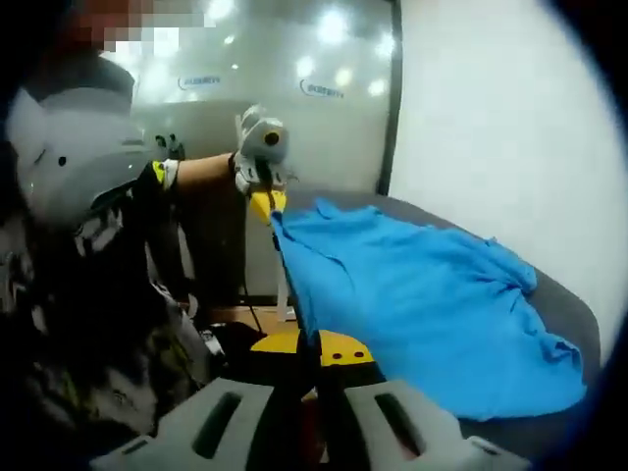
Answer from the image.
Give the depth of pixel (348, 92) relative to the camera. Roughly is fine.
934 mm.
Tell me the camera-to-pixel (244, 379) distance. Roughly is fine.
59 mm.
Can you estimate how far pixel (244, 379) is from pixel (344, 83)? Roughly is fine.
1236 mm.
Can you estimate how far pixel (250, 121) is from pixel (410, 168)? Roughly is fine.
934 mm.
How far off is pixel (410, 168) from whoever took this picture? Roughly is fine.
964 mm.
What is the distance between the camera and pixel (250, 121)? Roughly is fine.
272 mm.
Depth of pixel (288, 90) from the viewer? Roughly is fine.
867 mm.
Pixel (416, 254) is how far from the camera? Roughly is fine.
299 mm.
